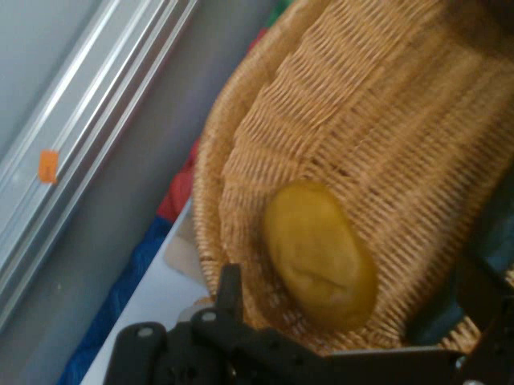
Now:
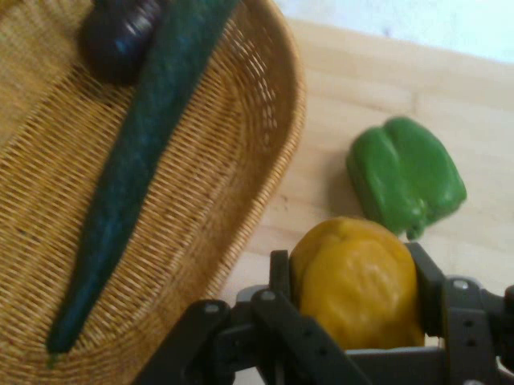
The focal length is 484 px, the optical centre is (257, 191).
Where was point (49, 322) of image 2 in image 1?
[401, 305]
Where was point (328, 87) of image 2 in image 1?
out of view
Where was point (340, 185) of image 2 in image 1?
out of view
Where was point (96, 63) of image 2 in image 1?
[506, 2]
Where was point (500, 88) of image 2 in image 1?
out of view
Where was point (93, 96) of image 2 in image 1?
[472, 43]
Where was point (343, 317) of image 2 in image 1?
out of view
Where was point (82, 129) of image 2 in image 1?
[455, 82]
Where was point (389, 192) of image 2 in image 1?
out of view
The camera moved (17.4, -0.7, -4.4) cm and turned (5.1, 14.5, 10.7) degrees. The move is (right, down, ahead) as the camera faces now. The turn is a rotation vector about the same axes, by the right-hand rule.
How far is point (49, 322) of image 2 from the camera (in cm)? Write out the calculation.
Same point in image 1: (401, 305)
Lens distortion: small
Without the rotation = (401, 305) rotated by (-5.1, -14.5, -10.7) degrees = (299, 328)
Shift in x = 299 - 49 = 250 px
Pixels from centre = 299 - 257 = 42 px
Depth = (focal length · move right - pixels from centre · move ahead) / shift = (484 · 17.4 - 42 · (-4.4)) / 250 = (8421.6 - (-184.8)) / 250 = 8606.4 / 250 = 34.4 cm
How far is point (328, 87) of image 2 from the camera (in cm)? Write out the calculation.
Same point in image 1: out of view, so can't triangulate
Depth ≈ 40.3 cm
